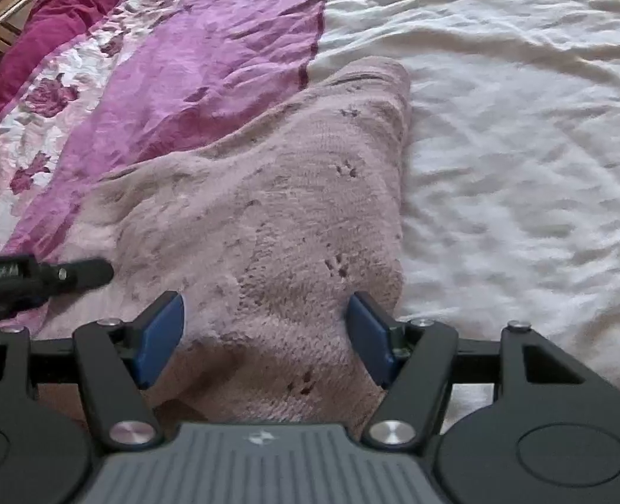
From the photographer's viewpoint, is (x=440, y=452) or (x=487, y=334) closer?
(x=440, y=452)

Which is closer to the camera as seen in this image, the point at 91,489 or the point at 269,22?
the point at 91,489

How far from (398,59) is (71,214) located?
1.163ft

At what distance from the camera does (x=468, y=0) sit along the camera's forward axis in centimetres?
31.8

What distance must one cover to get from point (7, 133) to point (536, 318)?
33.82 inches

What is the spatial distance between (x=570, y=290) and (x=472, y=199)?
2.80 inches

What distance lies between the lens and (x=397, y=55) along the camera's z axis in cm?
31.6

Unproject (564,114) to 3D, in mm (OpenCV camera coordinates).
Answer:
(149, -73, 214)

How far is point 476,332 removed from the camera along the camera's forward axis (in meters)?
0.173

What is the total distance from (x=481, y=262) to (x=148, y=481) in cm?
17.3

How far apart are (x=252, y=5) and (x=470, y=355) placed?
2.055 ft

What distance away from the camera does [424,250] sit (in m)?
0.208

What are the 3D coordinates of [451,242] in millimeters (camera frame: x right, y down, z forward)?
(67, -3, 202)

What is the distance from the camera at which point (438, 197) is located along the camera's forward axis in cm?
22.2

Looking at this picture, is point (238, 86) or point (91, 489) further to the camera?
point (238, 86)

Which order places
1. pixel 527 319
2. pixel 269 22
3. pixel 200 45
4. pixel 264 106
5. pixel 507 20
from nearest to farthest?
pixel 527 319 < pixel 507 20 < pixel 264 106 < pixel 269 22 < pixel 200 45

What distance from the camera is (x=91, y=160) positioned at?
49.3 cm

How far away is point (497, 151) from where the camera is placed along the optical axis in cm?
22.4

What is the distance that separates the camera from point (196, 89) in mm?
475

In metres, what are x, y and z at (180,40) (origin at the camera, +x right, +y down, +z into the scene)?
(-0.199, -0.328, 0.608)

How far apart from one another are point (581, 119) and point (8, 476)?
27.2 centimetres

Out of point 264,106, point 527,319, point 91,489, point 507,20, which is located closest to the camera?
point 91,489

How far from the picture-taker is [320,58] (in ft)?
1.207
